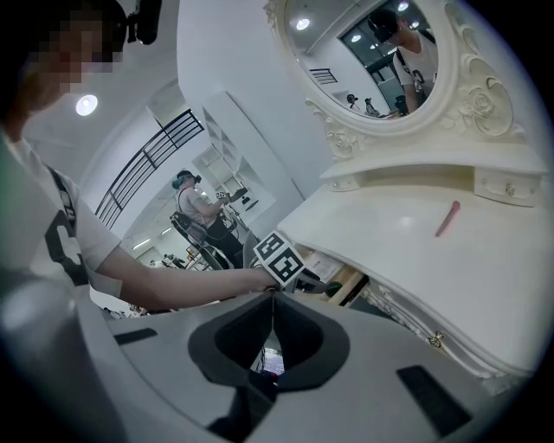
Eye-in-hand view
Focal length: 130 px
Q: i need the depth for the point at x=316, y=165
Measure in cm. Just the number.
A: 77.9
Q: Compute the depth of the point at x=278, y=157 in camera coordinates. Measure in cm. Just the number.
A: 110.5
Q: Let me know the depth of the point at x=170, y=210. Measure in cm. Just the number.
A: 348.1
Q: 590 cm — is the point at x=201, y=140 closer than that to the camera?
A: Yes.
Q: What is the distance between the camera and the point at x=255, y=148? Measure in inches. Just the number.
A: 41.3
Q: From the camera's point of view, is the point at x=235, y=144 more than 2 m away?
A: No.
